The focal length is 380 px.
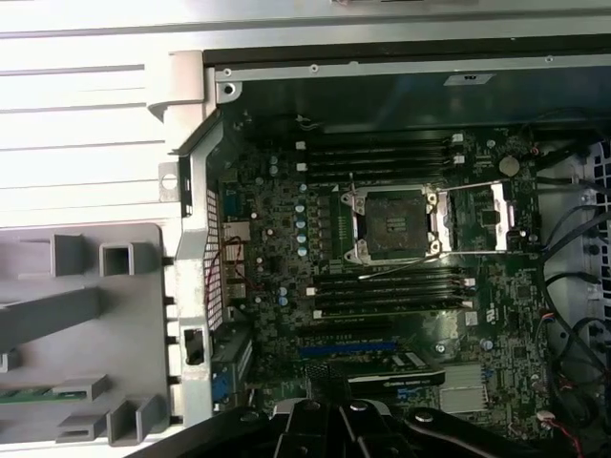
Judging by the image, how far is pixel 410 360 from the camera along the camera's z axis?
31.4 centimetres

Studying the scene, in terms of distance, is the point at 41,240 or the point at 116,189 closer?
the point at 41,240

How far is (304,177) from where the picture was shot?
0.359 meters

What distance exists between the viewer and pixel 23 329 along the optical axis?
0.857ft

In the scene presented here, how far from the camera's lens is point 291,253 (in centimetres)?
36.1

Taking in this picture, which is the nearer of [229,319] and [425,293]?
[229,319]

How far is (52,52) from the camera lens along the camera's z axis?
0.383 m

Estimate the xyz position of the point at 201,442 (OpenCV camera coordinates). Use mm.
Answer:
(-24, 50, 90)

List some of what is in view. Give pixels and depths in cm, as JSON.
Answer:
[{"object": "socket", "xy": [393, 222], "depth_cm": 36.2}]

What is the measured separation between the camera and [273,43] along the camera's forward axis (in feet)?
1.272

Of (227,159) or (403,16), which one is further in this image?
(403,16)

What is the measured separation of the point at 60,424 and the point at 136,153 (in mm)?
267

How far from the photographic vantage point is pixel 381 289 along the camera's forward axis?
361 mm

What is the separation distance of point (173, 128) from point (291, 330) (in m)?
0.219

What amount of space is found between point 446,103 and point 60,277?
1.275 feet

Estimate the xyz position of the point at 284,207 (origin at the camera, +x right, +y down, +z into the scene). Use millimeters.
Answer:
(-19, -24, 362)

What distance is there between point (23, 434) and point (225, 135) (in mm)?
364

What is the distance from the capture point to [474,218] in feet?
1.203
